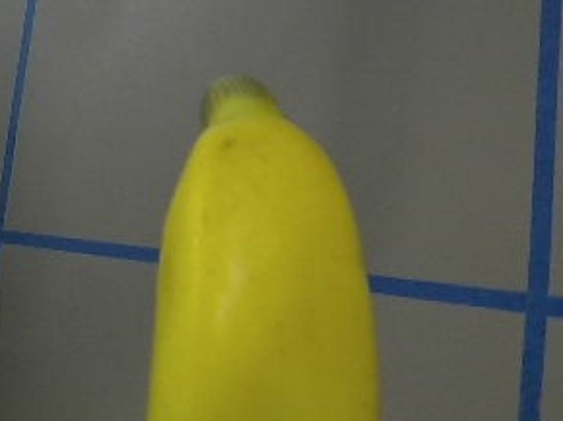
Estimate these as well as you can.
**Determine whether point (18, 348) or point (338, 319) is closer to the camera.**
Point (338, 319)

**How much distance separates the camera from point (455, 163) (cm)?**
Around 48.3 cm

**distance camera point (30, 214)
Measure in cm.**
Around 65.1 cm

**What is the true 3D distance from point (303, 406) to point (30, 214) (cm)?**
Around 55.2 cm

**What's the camera depth reading for point (544, 37) (cm)?**
Around 46.6 cm

**Determine whether point (303, 406) is positioned at a distance of less than 30 cm from the camera. Answer yes or no.**
Yes

**At what distance from the camera does point (237, 109) appear (cm)?**
Around 17.0 cm

